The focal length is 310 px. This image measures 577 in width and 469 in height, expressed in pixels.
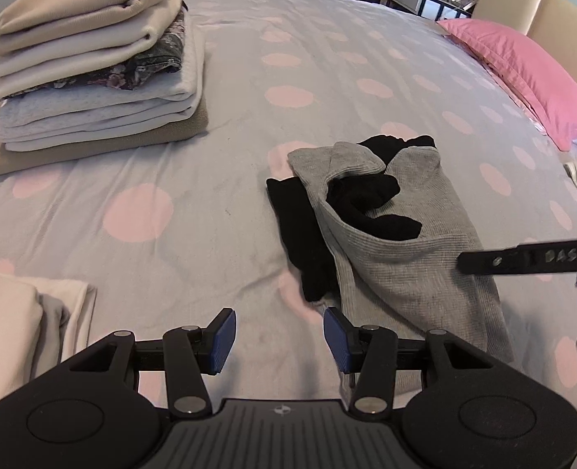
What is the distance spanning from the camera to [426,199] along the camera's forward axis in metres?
0.303

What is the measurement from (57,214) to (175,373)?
28.0cm

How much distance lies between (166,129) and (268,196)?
139 mm

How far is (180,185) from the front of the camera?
29.4 cm

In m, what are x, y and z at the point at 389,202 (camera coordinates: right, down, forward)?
(0.099, -0.032, 0.291)

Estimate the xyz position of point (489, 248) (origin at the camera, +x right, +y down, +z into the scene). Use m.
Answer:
(0.244, 0.016, 0.315)

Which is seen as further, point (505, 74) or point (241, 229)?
point (505, 74)

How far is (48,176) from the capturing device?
275 millimetres

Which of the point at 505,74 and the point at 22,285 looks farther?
the point at 505,74

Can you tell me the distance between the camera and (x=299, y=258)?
258 mm

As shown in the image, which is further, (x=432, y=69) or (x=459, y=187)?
(x=432, y=69)

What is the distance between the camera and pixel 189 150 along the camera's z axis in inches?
12.73

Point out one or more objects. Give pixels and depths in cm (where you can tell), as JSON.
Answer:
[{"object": "cream folded garment", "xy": [4, 328]}, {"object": "pink pillow", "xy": [526, 78]}, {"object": "grey-and-black garment", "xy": [394, 234], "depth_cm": 23.2}]

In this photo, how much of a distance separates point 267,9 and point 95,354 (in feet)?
3.257

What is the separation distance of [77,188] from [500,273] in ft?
1.315

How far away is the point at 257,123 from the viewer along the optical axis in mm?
370

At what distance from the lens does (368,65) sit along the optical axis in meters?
0.568

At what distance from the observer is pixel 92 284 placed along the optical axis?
21.9 centimetres
